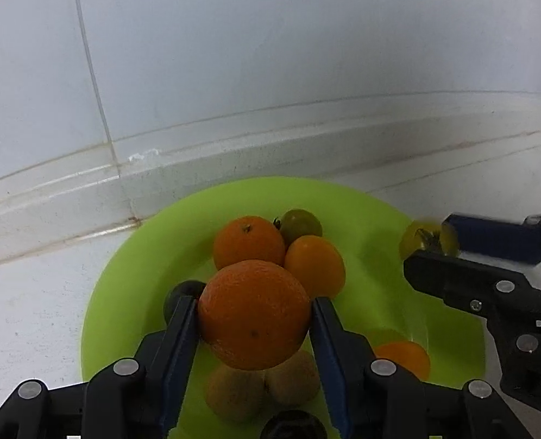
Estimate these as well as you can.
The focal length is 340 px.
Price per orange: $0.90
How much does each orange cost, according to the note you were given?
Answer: Each orange costs $0.90.
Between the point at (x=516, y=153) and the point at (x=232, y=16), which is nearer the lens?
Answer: point at (x=232, y=16)
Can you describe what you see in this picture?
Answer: A black gripper is at a round orange fruit above a lime green plate that holds other round orange, brownish and dark items, on a white surface.
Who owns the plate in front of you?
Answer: I can't tell from the photo who owns it.
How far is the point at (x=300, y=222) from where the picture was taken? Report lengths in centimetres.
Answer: 19.8
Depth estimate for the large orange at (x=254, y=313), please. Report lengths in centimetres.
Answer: 10.1
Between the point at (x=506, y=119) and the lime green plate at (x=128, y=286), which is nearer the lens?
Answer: lime green plate at (x=128, y=286)
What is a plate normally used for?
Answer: It is normally used for holding or serving food.
